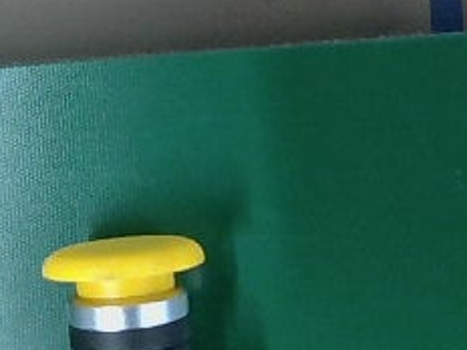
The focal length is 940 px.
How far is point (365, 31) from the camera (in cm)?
30.9
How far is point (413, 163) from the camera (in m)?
0.237
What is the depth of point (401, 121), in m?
0.237
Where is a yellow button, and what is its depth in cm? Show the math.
Location: (113, 270)
Edge pixels: (43, 268), (190, 268)
Apparent size = 190 − 43 = 147 px
Real size ≈ 3.6 cm
Distance = focal length × real size ÷ apparent size = 940 × 3.6 ÷ 147 = 23.0 cm
